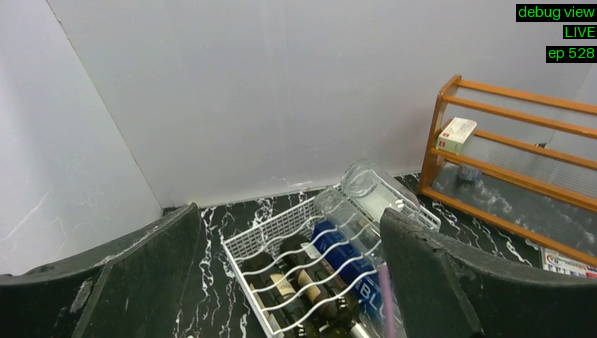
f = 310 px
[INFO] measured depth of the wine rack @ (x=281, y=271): 0.616 m
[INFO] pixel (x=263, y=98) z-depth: 0.730 m
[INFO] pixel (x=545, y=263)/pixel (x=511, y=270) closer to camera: pixel (x=511, y=270)
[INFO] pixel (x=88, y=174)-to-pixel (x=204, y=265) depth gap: 0.147 m
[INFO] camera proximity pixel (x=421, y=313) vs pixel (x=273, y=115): pixel (x=421, y=313)
